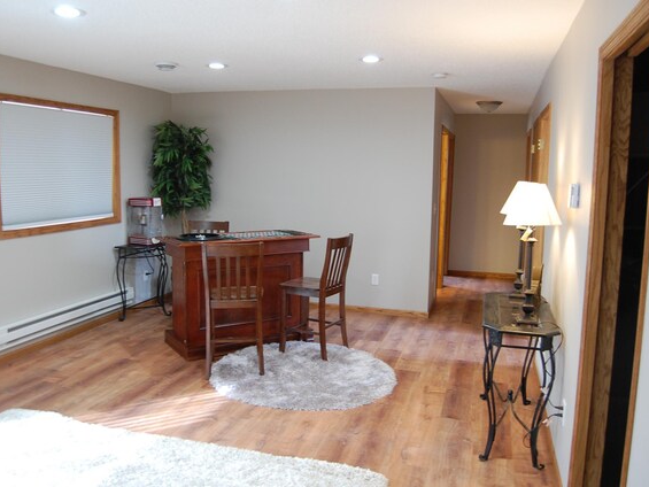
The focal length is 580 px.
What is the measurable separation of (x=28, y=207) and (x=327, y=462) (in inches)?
124

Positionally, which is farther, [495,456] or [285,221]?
[285,221]

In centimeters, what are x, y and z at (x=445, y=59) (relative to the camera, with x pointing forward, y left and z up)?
(411, -85, 130)

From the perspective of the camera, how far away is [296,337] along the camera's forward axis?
15.7ft

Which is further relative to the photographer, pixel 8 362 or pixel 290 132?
pixel 290 132

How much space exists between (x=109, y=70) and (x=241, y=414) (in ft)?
10.0

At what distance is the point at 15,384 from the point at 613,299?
3585 millimetres

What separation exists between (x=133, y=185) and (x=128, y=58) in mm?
1741

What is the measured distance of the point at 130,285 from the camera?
566 centimetres

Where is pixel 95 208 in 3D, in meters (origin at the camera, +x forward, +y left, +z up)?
(5.24, 2.08, 0.32)

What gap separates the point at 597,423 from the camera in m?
2.30

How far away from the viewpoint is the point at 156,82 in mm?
5377

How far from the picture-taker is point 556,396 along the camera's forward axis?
3064mm

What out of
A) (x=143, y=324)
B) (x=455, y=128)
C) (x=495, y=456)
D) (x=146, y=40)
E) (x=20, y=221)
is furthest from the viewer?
(x=455, y=128)

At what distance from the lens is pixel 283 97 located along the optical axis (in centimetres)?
590

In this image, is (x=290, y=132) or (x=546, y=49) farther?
(x=290, y=132)

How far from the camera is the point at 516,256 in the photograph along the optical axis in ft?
26.0

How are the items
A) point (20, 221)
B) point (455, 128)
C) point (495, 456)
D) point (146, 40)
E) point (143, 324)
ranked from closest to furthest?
point (495, 456), point (146, 40), point (20, 221), point (143, 324), point (455, 128)

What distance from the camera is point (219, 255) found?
374 centimetres

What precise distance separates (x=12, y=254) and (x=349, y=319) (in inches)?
116

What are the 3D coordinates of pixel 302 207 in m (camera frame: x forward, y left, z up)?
(5.98, 0.23, 0.37)

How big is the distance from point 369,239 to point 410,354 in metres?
1.55

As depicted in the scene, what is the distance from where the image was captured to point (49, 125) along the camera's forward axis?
4.65 m
